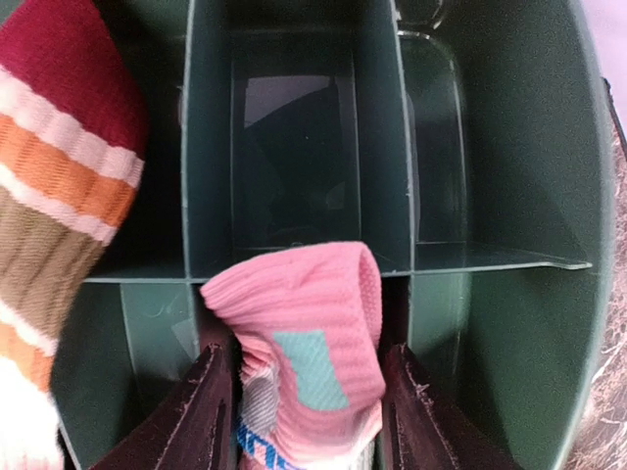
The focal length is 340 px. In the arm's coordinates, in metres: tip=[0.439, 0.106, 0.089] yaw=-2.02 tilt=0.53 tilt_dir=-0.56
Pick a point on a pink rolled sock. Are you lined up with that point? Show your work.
Pink rolled sock: pixel (304, 343)
Spot straight below the gripper: (308, 355)
Gap right in the picture ~ -0.002 m
Gap up in the picture ~ 0.004 m
Picture right, in the arm's axes = (cos(yaw), sin(yaw)) = (cos(-2.02), sin(-2.02)) = (-0.434, -0.901)
Picture up, in the arm's axes = (-sin(yaw), cos(yaw)) = (0.901, -0.434)
Move = gap right * picture right + gap up * picture up = -0.002 * (-0.434, -0.901) + 0.004 * (0.901, -0.434) = (0.004, 0.000) m
New position = tip + move = (0.439, 0.106) + (0.004, 0.000) = (0.443, 0.106) m
Distance to move = sqrt(0.004**2 + 0.000**2) = 0.004 m
Lined up (within 0.02 m)? 0.004 < 0.02, so yes
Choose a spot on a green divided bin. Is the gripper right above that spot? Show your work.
Green divided bin: pixel (490, 147)
Spot straight below the gripper: (308, 355)
Gap right in the picture ~ 0.084 m
Gap up in the picture ~ 0.066 m
Picture right, in the arm's axes = (cos(yaw), sin(yaw)) = (cos(-2.02), sin(-2.02)) = (-0.434, -0.901)
Picture up, in the arm's axes = (-sin(yaw), cos(yaw)) = (0.901, -0.434)
Move = gap right * picture right + gap up * picture up = 0.084 * (-0.434, -0.901) + 0.066 * (0.901, -0.434) = (0.023, -0.104) m
New position = tip + move = (0.439, 0.106) + (0.023, -0.104) = (0.462, 0.002) m
Distance to move = sqrt(0.023**2 + (-0.104)**2) = 0.107 m
Lined up (within 0.02 m)? 0.107 >= 0.02, so no
